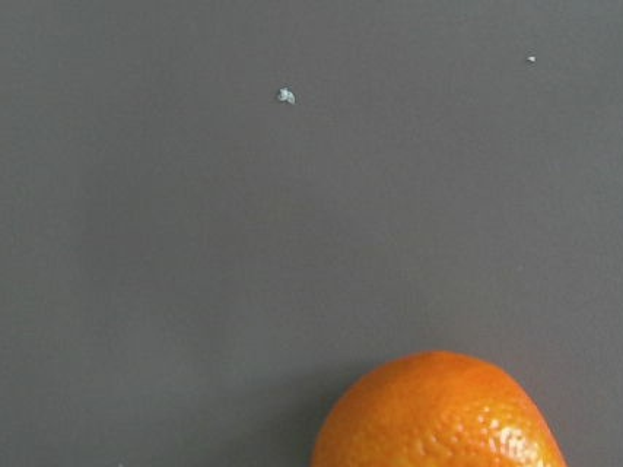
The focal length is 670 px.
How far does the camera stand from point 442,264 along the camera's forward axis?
0.22 m

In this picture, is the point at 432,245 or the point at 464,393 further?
the point at 432,245

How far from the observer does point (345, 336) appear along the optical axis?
0.23 metres

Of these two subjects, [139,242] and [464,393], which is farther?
[139,242]

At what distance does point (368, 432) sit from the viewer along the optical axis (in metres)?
0.17

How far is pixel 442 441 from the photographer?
0.541ft

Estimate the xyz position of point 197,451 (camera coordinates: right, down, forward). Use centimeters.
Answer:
(-3.8, 7.3, 23.5)

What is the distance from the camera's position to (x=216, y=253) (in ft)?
0.78

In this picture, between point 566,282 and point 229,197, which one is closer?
point 566,282

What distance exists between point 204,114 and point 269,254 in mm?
55

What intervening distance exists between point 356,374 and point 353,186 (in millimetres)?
63

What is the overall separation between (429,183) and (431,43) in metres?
0.05

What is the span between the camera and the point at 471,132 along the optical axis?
222mm

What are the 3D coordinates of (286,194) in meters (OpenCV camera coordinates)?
(-0.008, -0.013, 0.233)

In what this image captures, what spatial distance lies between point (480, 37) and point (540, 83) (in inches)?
1.02

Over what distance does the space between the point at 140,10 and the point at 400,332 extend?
147mm

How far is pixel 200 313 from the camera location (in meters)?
0.24

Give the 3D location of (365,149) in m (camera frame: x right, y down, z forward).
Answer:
(0.018, -0.029, 0.229)

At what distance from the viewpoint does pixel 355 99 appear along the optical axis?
9.05 inches

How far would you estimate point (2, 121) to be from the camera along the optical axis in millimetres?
253

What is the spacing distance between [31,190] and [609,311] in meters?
0.20

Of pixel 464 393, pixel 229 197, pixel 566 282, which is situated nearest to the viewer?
pixel 464 393

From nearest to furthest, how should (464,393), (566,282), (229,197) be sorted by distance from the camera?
(464,393)
(566,282)
(229,197)
